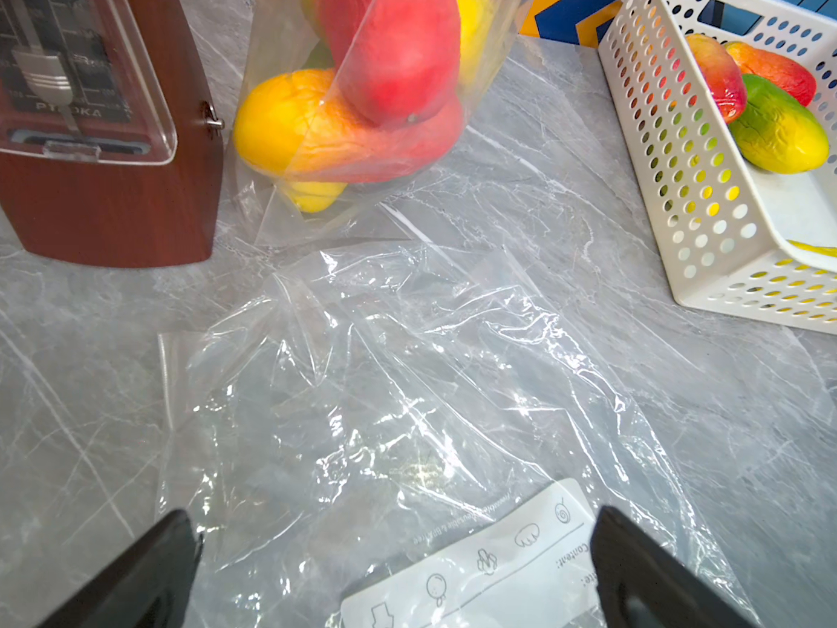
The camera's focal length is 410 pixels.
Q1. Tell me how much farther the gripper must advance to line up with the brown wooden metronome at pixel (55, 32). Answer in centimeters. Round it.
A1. ~11 cm

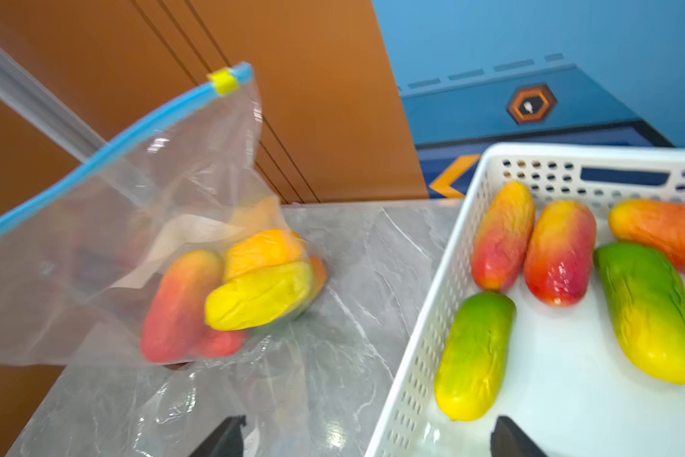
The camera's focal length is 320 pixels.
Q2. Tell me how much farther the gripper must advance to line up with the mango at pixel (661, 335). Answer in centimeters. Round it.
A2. ~13 cm

